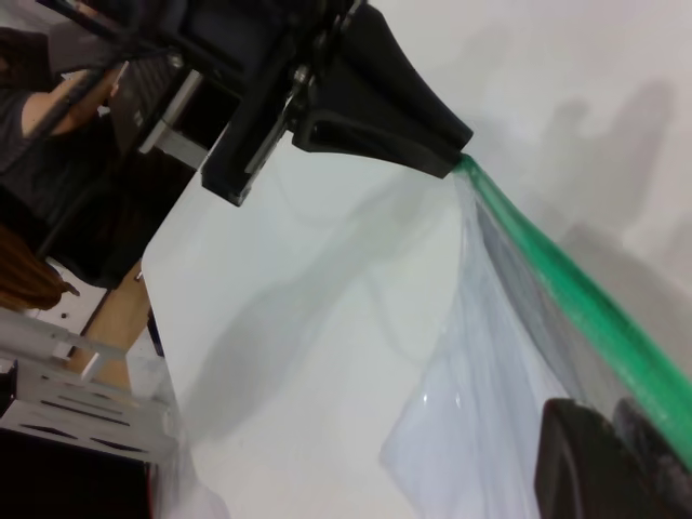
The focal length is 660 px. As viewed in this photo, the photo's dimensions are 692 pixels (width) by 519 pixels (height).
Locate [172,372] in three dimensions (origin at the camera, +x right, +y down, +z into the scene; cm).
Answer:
(-17.7, 11.4, 69.8)

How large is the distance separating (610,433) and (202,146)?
4.575 feet

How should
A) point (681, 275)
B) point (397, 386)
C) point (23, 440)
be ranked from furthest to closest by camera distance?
point (23, 440) → point (397, 386) → point (681, 275)

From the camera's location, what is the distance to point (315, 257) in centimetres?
57.6

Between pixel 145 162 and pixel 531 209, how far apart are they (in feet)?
4.382

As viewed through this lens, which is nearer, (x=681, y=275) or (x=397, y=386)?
(x=681, y=275)

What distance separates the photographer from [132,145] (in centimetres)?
137.7

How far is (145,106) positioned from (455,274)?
111.5 cm

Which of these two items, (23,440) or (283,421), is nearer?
(283,421)

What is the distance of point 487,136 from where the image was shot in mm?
466

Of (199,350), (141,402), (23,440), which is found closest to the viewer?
(199,350)

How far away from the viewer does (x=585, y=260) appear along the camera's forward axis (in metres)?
0.370

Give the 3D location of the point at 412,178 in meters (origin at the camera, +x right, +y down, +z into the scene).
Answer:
(0.056, -0.067, 0.513)

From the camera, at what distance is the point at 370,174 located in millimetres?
558

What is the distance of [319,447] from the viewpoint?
0.483m

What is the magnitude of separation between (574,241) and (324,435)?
0.226 m

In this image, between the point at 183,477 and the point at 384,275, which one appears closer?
the point at 384,275

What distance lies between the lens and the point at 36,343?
152.9 centimetres

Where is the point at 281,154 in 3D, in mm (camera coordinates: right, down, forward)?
(-62, -117, 693)

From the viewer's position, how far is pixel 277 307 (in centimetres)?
59.2

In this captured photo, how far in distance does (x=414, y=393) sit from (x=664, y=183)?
0.636 ft

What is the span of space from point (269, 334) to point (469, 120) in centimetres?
25.2

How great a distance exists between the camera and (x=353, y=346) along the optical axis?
1.624 ft
